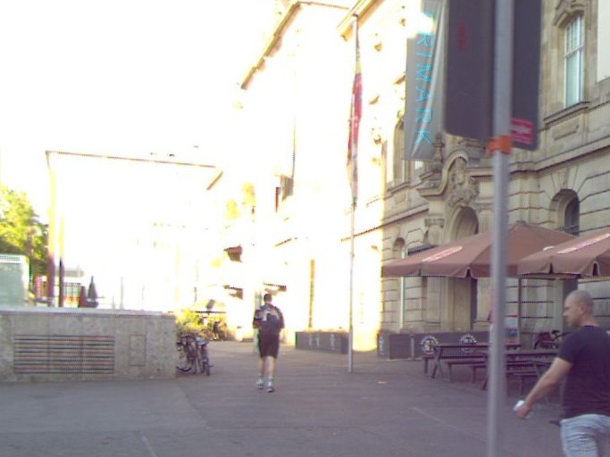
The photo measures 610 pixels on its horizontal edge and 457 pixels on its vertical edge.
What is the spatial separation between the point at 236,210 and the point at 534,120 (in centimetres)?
5578

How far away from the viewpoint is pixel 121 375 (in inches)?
718

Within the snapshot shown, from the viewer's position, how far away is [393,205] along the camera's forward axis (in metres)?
38.7

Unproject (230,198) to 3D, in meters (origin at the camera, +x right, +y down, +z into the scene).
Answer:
(-4.55, -1.77, 59.07)

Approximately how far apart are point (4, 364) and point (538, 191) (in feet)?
51.1

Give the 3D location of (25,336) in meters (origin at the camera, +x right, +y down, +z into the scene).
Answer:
(-5.49, 2.13, 18.62)

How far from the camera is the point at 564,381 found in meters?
5.43

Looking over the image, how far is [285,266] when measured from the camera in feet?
161

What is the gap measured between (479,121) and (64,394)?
12343 millimetres

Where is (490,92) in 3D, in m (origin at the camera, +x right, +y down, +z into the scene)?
(0.67, -0.47, 3.16)

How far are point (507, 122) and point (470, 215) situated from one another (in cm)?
2837

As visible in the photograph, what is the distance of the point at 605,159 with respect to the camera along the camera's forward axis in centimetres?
2267

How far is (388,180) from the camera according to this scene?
40054 mm

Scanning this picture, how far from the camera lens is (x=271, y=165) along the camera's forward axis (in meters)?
48.4

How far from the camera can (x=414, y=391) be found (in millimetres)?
15153

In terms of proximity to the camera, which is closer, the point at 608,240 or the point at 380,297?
the point at 608,240

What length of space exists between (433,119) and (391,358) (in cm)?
1983

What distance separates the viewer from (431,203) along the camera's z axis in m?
32.0

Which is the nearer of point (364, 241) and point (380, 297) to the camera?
point (380, 297)

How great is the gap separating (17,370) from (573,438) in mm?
15247

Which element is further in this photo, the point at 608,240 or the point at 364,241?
the point at 364,241

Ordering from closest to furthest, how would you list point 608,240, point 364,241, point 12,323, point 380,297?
point 608,240 → point 12,323 → point 380,297 → point 364,241

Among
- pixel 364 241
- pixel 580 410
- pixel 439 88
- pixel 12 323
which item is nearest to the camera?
pixel 439 88
